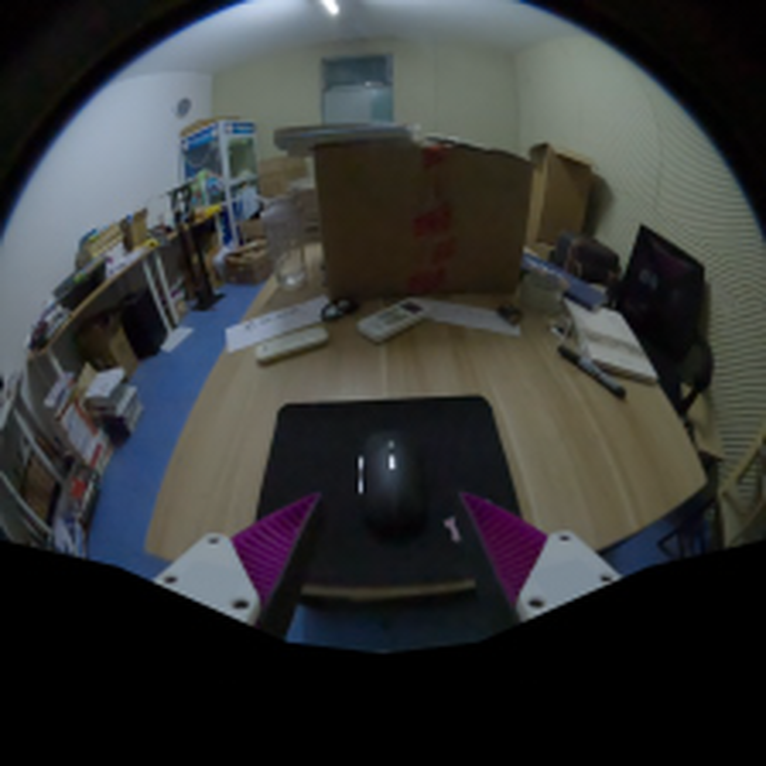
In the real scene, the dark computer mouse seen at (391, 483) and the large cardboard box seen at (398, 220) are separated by seventeen inches, point to point.
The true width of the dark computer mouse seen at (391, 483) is two inches.
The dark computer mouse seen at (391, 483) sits ten inches from the camera.
